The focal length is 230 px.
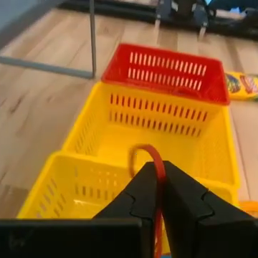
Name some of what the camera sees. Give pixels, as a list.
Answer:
- thin reddish-brown rubber band (151, 159)

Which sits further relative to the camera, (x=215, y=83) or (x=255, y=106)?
(x=255, y=106)

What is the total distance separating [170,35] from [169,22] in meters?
0.042

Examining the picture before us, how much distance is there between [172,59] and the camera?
348mm

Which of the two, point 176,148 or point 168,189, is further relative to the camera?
point 176,148

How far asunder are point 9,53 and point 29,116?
0.580ft

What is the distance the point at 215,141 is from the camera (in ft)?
0.822

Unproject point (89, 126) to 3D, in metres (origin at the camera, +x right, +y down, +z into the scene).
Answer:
(-0.041, -0.003, 0.248)

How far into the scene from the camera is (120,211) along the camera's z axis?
0.061 meters

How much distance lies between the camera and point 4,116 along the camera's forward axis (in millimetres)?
302

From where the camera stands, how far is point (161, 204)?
0.298 feet

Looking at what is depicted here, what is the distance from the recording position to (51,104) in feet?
1.066

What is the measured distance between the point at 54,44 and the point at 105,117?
0.797ft

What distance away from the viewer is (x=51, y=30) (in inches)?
19.29

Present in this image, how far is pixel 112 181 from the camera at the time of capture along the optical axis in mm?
200

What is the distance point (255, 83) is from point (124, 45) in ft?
0.751

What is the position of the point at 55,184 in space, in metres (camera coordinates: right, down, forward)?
(-0.060, 0.045, 0.191)

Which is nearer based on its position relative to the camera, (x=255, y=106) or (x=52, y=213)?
(x=52, y=213)
